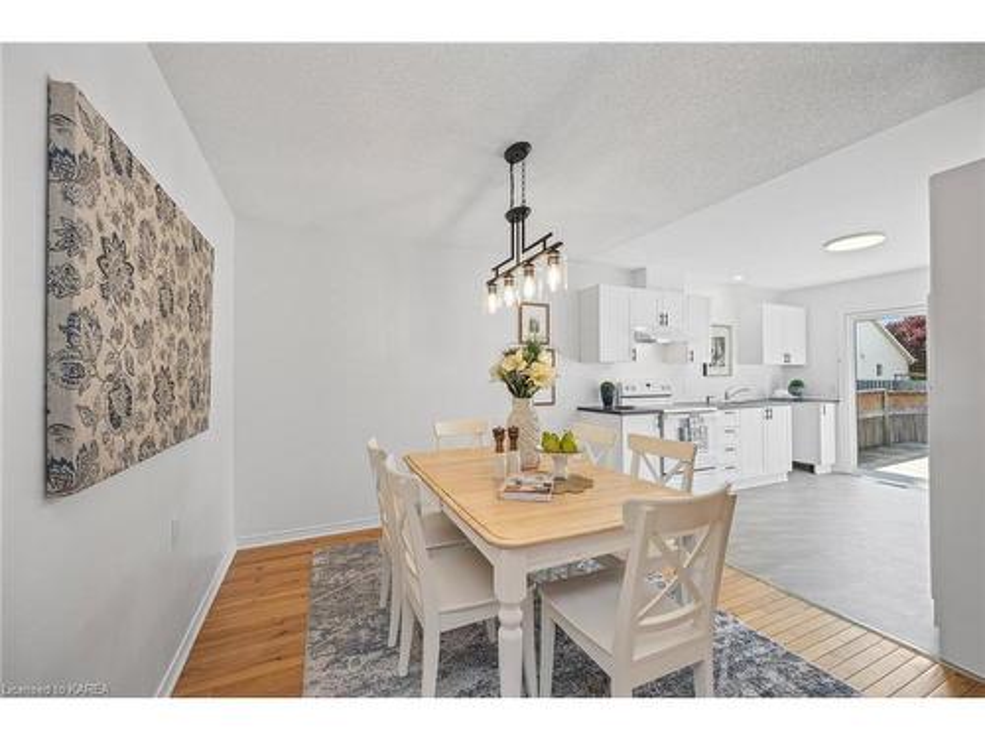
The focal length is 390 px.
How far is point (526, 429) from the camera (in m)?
1.910
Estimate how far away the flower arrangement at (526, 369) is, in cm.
184.2
